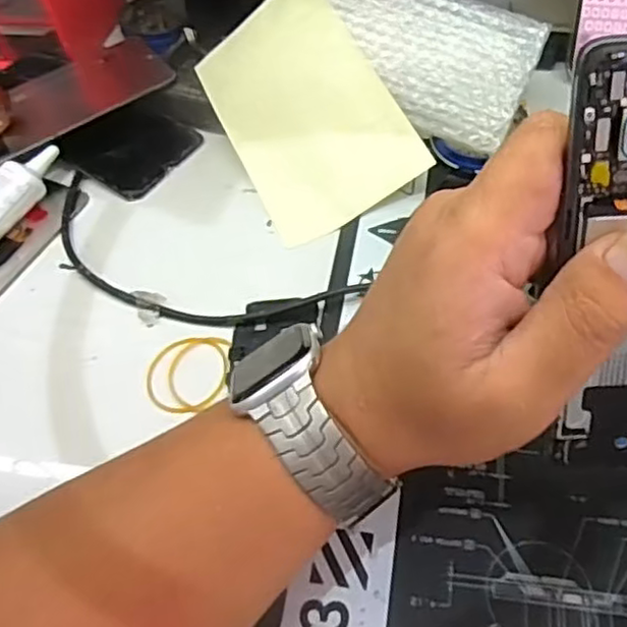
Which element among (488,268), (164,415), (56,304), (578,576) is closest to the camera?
(488,268)

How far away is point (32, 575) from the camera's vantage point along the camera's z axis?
24.9 centimetres

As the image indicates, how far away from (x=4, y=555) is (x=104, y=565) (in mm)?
37

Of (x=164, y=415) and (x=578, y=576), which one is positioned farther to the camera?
(x=164, y=415)

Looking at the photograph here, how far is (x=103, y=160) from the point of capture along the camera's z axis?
625 mm

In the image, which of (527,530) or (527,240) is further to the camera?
(527,530)

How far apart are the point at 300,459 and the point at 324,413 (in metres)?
0.02

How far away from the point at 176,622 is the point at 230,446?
57 mm

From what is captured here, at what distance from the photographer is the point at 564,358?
198 mm

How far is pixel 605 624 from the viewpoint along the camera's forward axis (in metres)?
0.28

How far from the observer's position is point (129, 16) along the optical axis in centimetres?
55.0

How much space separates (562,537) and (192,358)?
204 mm

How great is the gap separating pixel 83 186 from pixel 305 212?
0.15 m

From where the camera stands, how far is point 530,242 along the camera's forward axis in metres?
0.20

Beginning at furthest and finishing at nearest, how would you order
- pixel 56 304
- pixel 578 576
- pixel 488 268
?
1. pixel 56 304
2. pixel 578 576
3. pixel 488 268

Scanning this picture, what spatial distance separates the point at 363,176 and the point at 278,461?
215mm

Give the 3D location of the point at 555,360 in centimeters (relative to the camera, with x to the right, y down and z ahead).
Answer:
(7.1, 1.4, 19.9)

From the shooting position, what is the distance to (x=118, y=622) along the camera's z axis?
24.2 cm

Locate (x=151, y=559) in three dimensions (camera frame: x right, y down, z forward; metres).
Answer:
(-0.053, 0.081, 0.248)

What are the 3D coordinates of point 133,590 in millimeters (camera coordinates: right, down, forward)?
(-58, 89, 245)

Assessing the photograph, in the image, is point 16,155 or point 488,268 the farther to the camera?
point 16,155

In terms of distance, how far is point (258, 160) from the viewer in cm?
43.9

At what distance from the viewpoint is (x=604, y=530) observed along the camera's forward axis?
30.3cm
